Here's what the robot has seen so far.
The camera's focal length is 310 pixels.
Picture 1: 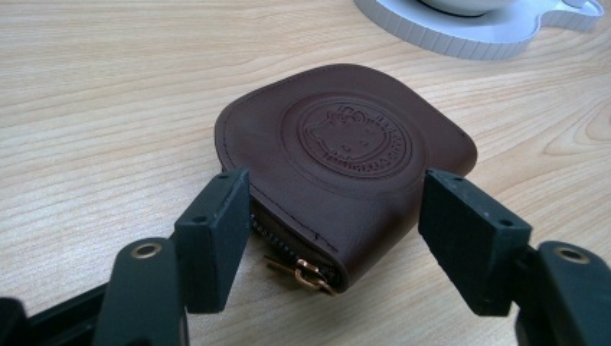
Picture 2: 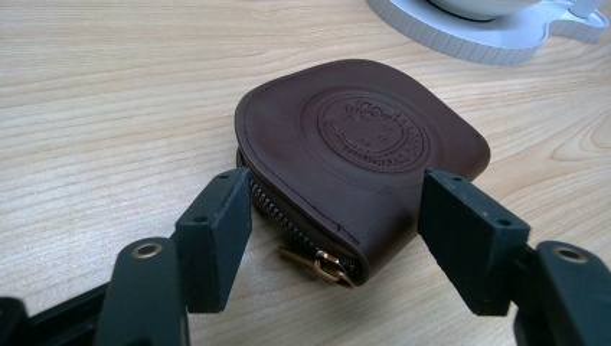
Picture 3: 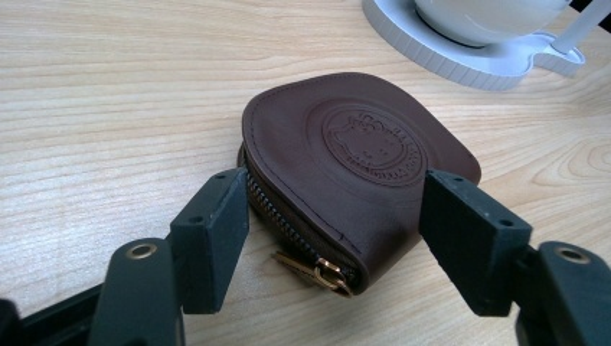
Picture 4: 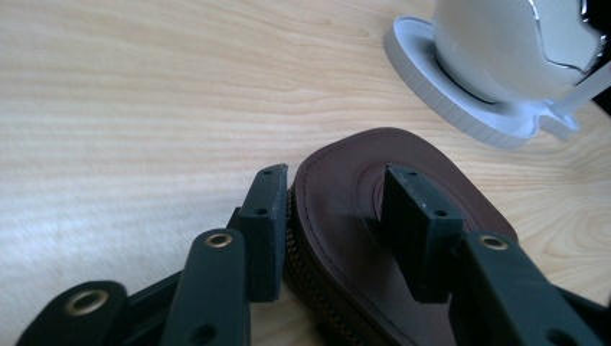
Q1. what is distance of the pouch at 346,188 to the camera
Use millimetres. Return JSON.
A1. {"result_mm": 112}

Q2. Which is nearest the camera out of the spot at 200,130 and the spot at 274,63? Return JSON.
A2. {"result": "spot at 200,130"}

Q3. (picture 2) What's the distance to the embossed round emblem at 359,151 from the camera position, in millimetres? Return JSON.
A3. {"result_mm": 123}

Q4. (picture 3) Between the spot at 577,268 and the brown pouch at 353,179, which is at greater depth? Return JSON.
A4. {"result": "brown pouch at 353,179"}

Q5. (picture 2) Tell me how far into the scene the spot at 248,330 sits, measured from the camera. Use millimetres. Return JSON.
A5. {"result_mm": 108}

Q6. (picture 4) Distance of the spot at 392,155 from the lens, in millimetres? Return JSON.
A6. {"result_mm": 127}

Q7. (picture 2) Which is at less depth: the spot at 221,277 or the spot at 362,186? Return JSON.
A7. {"result": "spot at 221,277"}

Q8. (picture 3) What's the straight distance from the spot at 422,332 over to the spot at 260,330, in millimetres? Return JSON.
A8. {"result_mm": 67}

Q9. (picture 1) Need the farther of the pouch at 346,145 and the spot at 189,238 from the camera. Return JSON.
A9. {"result": "pouch at 346,145"}

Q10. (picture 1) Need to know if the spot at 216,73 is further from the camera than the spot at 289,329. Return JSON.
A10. {"result": true}

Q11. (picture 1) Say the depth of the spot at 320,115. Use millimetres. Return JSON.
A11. {"result_mm": 137}

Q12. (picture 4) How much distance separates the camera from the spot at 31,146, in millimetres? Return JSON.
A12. {"result_mm": 104}

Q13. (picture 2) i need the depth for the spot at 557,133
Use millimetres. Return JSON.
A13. {"result_mm": 210}

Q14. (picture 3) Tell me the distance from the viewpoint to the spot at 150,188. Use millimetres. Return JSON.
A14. {"result_mm": 127}

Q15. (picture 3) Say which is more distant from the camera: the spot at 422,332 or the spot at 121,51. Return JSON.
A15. {"result": "spot at 121,51"}

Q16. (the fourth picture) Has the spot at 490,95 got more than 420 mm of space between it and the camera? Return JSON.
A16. {"result": false}

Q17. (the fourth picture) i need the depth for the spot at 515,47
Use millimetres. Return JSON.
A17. {"result_mm": 213}

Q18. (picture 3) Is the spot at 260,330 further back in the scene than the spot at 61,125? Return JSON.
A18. {"result": false}

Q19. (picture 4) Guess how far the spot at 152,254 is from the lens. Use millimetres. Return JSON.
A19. {"result_mm": 102}

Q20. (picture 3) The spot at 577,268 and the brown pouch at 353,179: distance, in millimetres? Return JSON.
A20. {"result_mm": 71}

